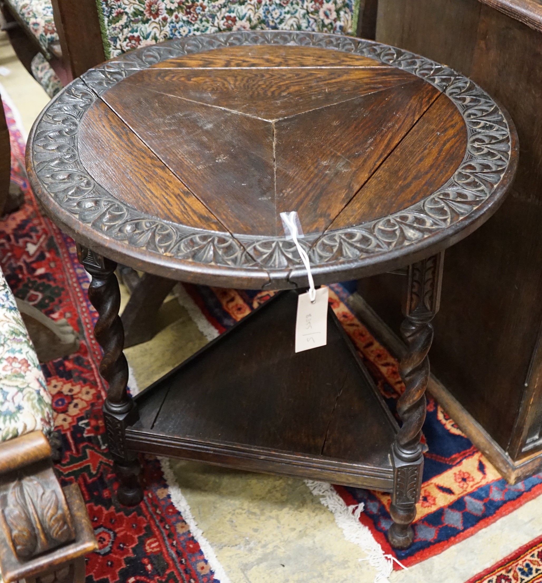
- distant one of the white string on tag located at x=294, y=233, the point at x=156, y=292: the point at x=156, y=292
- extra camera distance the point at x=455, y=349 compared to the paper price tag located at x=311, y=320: 1.4 ft
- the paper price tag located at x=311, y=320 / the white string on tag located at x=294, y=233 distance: 0.4 ft
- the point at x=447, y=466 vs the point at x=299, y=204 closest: the point at x=299, y=204
